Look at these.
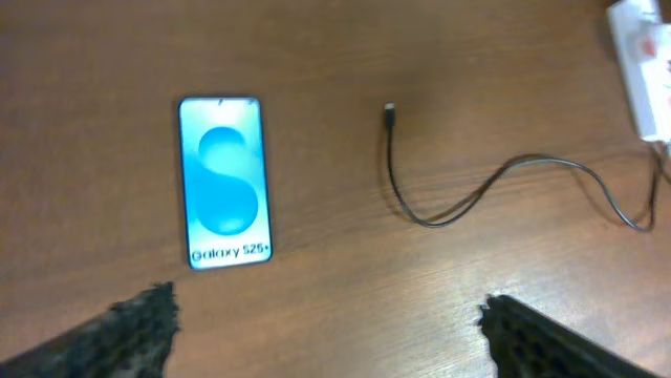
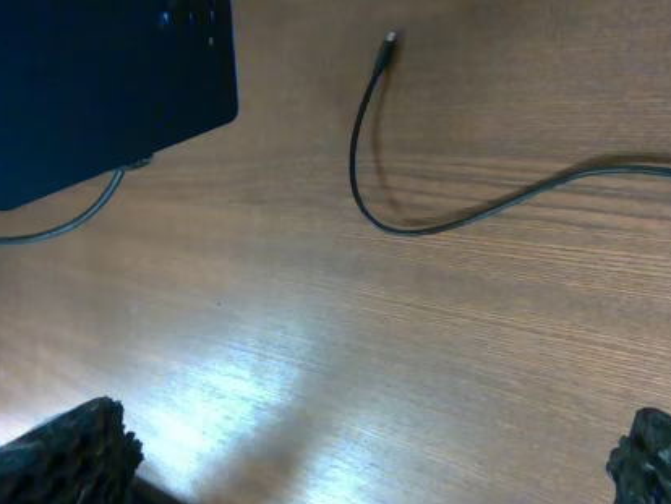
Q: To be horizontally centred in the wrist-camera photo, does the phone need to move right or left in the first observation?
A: right
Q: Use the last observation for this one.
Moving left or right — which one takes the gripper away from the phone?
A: right
